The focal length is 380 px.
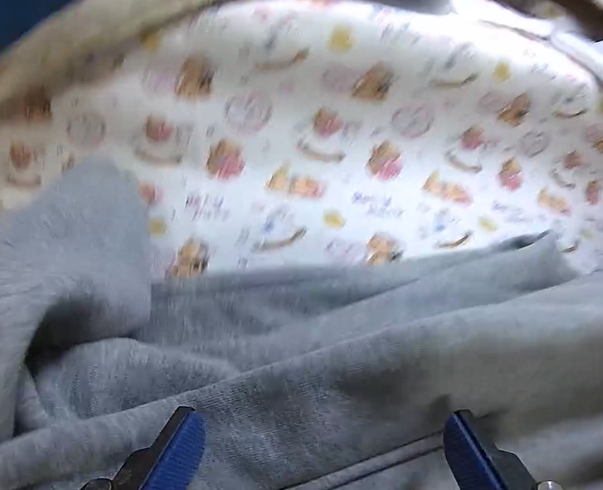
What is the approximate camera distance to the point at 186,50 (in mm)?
227

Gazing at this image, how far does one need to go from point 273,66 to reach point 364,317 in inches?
7.19

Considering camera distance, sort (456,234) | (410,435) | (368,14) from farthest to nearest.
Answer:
(456,234) → (368,14) → (410,435)

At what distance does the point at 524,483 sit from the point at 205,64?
27.9 centimetres

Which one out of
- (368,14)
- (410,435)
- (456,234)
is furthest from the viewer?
(456,234)

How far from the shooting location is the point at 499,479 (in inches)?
2.55

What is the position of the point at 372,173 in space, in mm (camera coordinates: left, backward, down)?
(-56, -293, -58)

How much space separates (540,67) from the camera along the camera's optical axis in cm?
24.8

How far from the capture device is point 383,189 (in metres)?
0.295

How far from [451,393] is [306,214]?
18.5 centimetres

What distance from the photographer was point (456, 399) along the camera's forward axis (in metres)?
0.112

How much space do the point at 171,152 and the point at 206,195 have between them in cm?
4.4

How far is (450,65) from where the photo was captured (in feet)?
0.816

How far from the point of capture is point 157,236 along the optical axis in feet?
0.838

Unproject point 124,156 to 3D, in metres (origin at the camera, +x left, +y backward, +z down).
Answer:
(0.134, -0.258, -0.072)

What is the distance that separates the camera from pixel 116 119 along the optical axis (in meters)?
0.245

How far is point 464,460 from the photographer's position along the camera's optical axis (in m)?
0.082

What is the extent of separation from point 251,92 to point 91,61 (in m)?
0.123

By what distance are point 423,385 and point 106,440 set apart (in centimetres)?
11.5

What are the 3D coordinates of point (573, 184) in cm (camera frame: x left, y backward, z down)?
(-28.5, -31.9, -7.9)

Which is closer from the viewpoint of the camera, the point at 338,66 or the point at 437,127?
the point at 338,66

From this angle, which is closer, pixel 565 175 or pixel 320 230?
pixel 320 230
